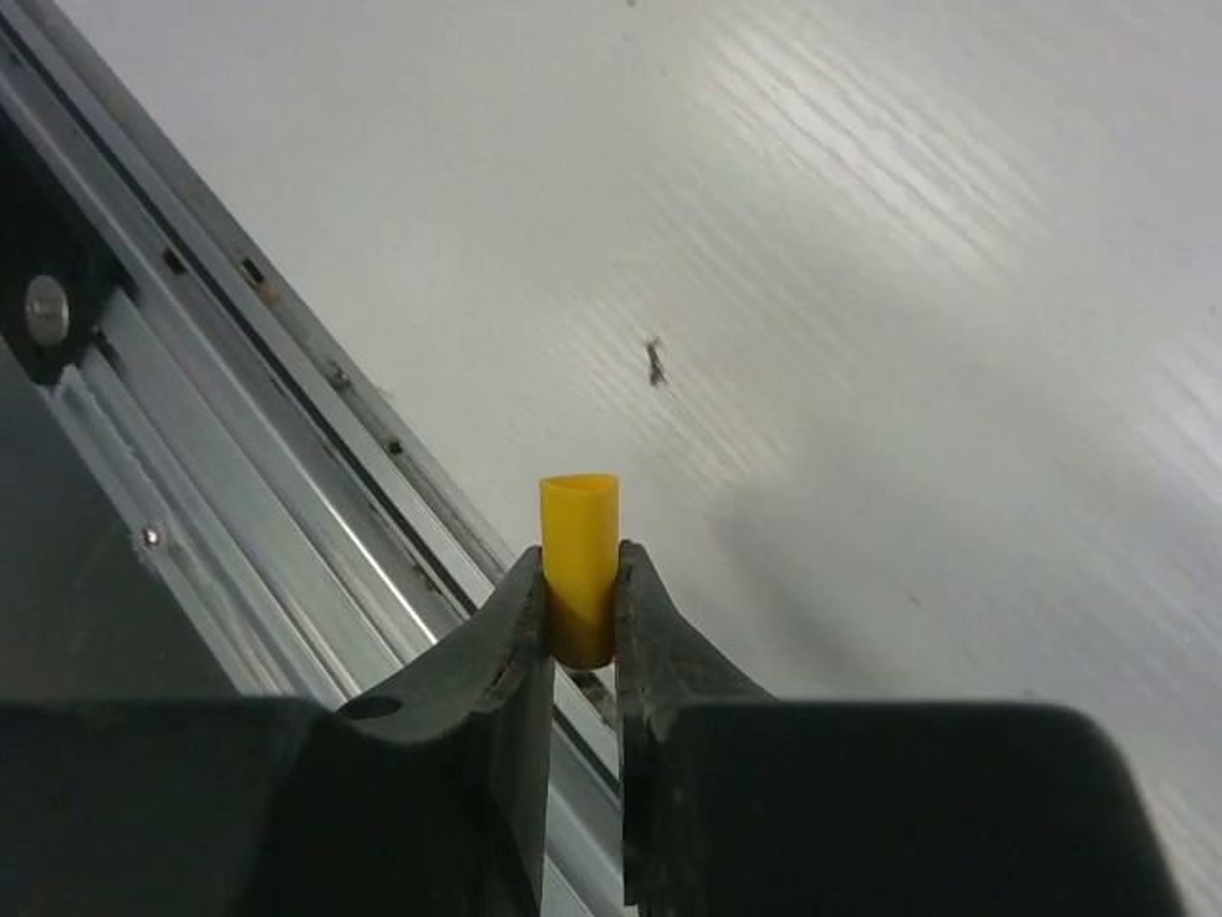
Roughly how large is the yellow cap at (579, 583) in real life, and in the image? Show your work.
Actual size ~ 3.2 cm
Edge pixels: (579, 476), (579, 667)
Apparent size = 667 - 476 = 191 px
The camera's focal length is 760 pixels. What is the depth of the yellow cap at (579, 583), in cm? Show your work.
Depth = focal length * actual size / apparent size = 760 * 3.2 / 191 = 12.7 cm
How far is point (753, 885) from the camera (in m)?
0.030
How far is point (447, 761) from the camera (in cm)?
4.8
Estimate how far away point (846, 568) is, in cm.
17.8
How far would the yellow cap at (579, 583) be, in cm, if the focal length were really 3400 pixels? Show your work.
Depth = focal length * actual size / apparent size = 3400 * 3.2 / 191 = 57.0 cm
